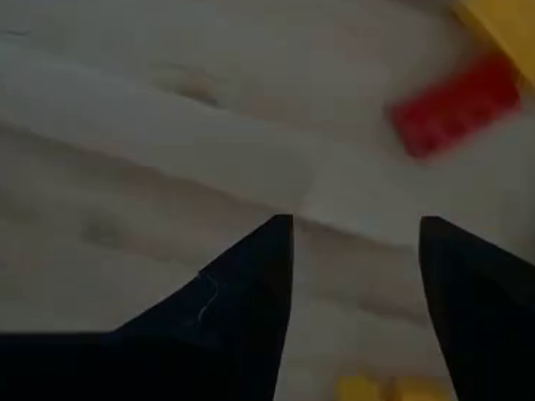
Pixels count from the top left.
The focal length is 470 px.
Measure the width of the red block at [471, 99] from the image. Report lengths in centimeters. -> 3.0 centimeters
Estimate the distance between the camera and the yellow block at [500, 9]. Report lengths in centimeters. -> 24.4 centimeters
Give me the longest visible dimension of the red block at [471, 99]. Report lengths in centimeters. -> 6.7 centimeters
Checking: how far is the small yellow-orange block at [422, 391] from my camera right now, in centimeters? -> 28.4 centimeters
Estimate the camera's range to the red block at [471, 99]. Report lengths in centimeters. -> 24.9 centimeters
